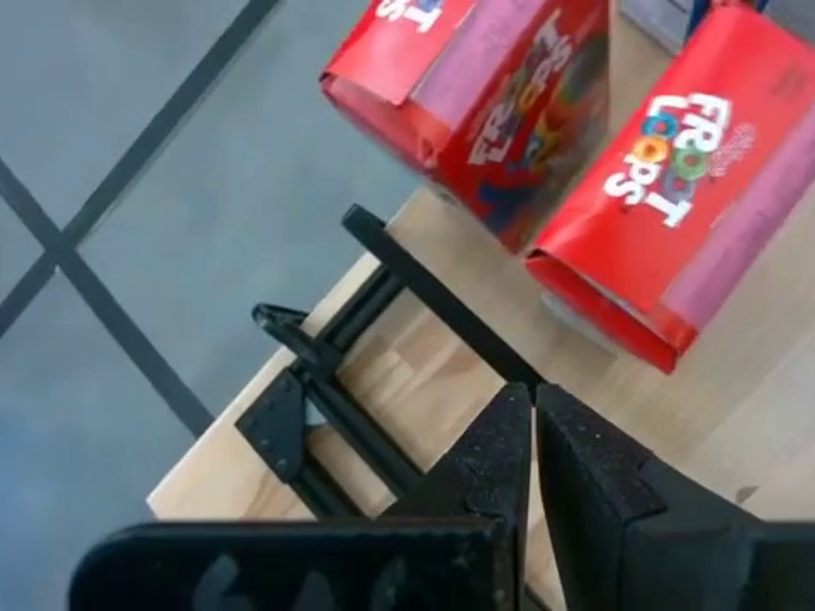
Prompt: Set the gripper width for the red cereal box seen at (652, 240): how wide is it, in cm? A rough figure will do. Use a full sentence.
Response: For the red cereal box seen at (652, 240), the width is 4 centimetres.

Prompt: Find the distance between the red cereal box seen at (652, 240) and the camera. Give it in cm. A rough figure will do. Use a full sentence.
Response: The distance between the lens and the red cereal box seen at (652, 240) is 11 centimetres.

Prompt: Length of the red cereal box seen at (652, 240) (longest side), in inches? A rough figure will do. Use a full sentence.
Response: Taking its longest dimension, the red cereal box seen at (652, 240) measures about 3 inches.

